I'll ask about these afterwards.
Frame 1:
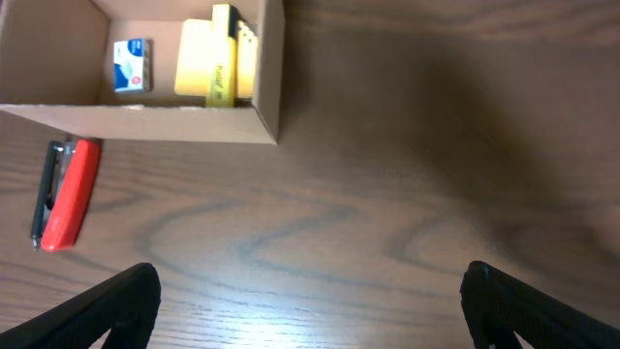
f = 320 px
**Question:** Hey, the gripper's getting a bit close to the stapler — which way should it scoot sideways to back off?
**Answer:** right

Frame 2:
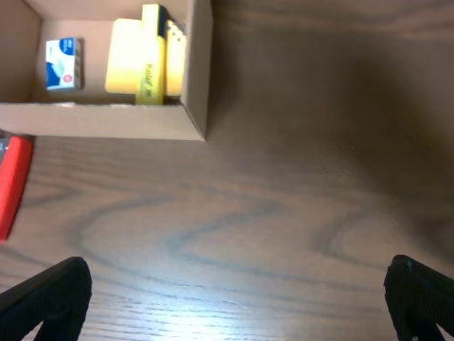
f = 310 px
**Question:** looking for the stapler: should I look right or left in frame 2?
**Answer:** left

